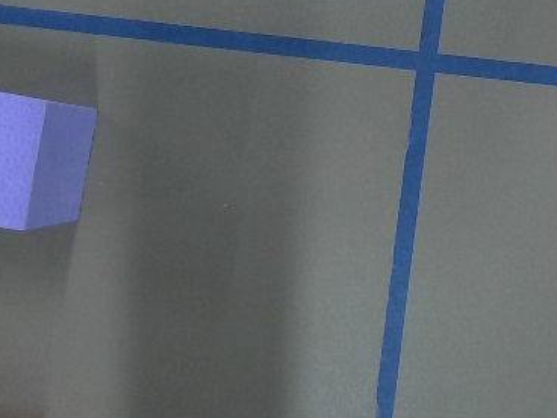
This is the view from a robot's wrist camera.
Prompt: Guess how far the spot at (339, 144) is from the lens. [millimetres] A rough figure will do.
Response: about 368 mm

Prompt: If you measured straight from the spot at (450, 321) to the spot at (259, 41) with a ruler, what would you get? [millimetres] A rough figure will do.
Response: about 180 mm

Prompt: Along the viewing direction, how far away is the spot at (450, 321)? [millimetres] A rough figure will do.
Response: about 370 mm

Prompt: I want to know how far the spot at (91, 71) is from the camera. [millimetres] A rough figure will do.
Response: about 381 mm

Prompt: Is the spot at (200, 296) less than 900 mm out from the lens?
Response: yes

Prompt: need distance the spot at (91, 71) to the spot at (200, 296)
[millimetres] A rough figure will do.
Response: about 134 mm

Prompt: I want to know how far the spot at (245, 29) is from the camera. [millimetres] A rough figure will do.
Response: about 369 mm

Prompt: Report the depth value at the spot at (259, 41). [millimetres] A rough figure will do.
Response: about 368 mm

